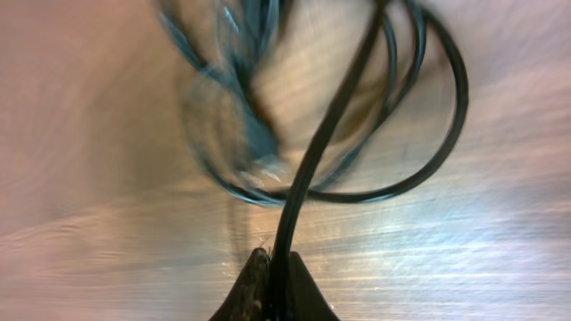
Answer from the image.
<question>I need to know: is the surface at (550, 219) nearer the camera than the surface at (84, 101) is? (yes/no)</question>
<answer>yes</answer>
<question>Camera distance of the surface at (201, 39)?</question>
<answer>18.3 cm</answer>
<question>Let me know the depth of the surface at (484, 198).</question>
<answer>15.7 cm</answer>
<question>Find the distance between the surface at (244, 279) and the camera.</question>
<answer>7.2 cm</answer>
